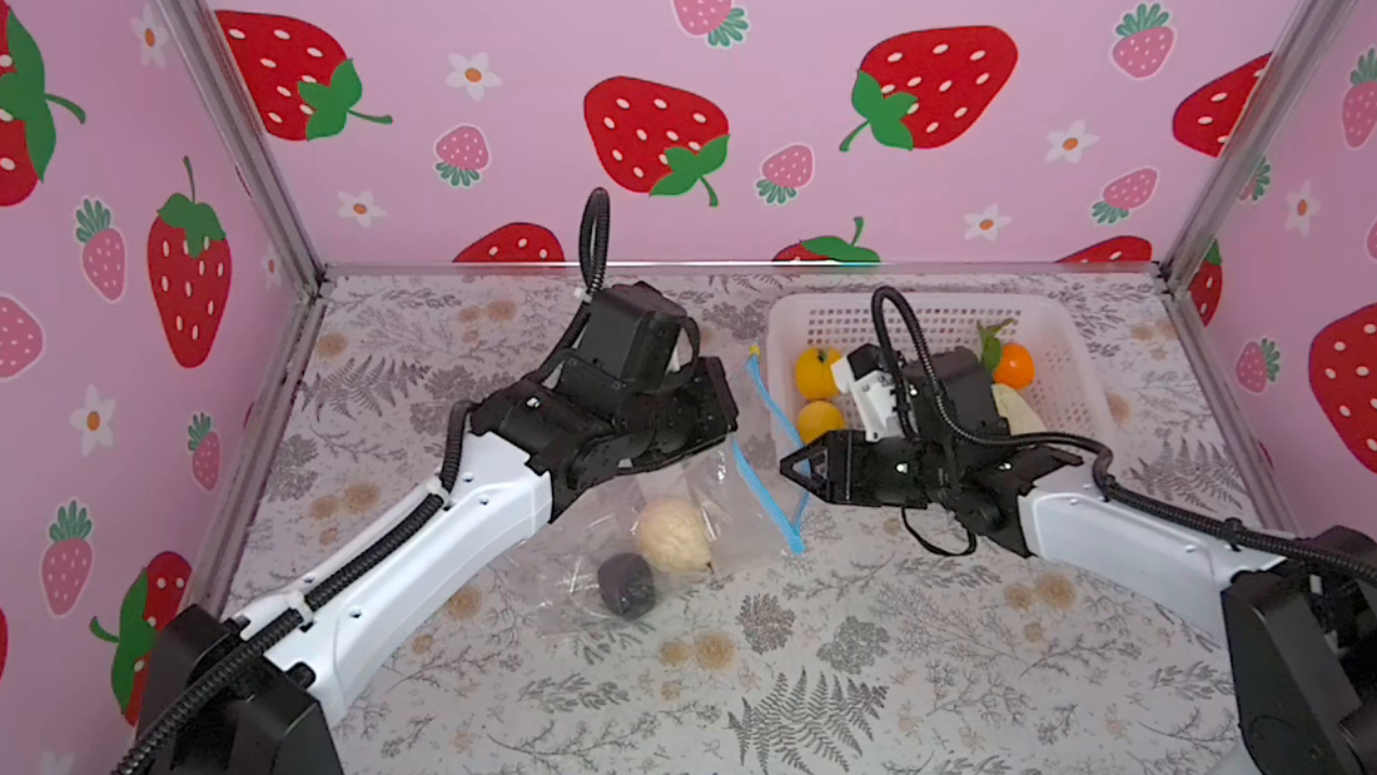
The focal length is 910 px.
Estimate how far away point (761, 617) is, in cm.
93.1
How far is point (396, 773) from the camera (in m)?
0.84
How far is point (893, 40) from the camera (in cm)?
102.5
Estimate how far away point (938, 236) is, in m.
1.24
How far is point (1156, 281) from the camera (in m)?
1.26
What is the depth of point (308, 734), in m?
0.42
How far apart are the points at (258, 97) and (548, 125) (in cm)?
33.7
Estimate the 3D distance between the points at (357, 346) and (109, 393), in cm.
33.2
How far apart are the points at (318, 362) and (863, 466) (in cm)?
71.4
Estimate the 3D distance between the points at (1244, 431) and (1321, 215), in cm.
27.7
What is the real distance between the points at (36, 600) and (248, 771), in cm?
49.5
